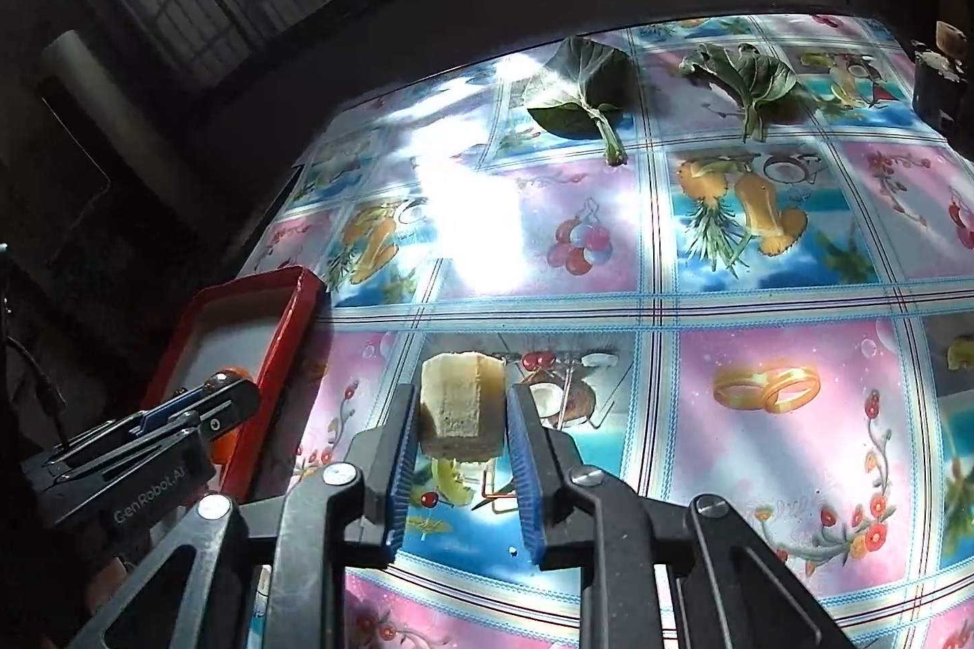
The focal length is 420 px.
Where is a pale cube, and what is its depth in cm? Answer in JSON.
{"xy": [462, 405], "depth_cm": 12.1}
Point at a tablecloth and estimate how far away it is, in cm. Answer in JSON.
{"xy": [770, 321], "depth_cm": 16.0}
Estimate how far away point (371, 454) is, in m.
0.09
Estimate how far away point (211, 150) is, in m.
1.63
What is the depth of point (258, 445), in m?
0.24
